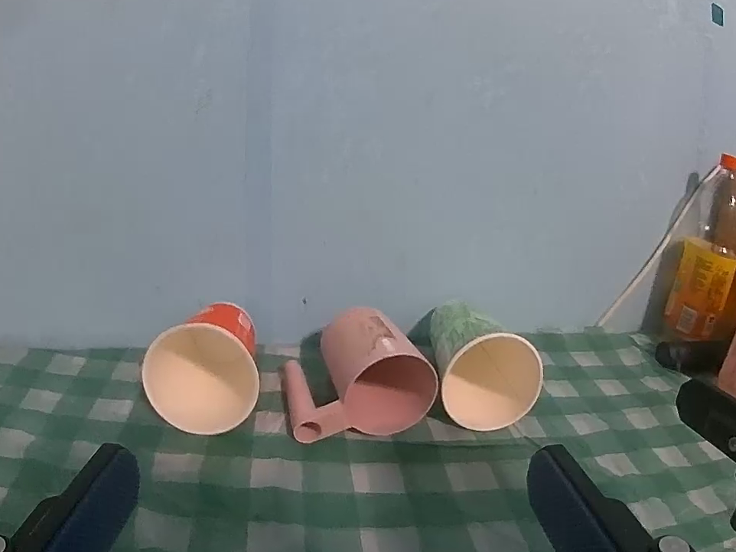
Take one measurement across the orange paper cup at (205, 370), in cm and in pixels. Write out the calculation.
Physical span ≈ 8.8 cm
Edges: (179, 324), (237, 425)
Span in pixels = sqrt((237 - 179)^2 + (425 - 324)^2) = 116 px
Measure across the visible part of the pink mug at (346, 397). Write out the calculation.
Physical span ≈ 11.2 cm
Edges: (298, 441), (409, 340)
Span in pixels = sqrt((409 - 298)^2 + (441 - 340)^2) = 150 px
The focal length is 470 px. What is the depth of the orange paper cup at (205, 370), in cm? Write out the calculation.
Depth = focal length * physical span / span in pixels = 470 * 8.8 / 116 = 35.7 cm
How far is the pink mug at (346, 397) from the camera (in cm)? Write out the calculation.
Depth = focal length * physical span / span in pixels = 470 * 11.2 / 150 = 35.1 cm
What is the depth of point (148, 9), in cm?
32.1
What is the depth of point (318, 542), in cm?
26.0
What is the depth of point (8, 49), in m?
0.307
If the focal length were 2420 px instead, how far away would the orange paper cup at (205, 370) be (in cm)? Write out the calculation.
Depth = focal length * physical span / span in pixels = 2420 * 8.8 / 116 = 183.6 cm
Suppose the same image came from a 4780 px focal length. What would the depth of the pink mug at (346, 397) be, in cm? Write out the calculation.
Depth = focal length * physical span / span in pixels = 4780 * 11.2 / 150 = 356.9 cm
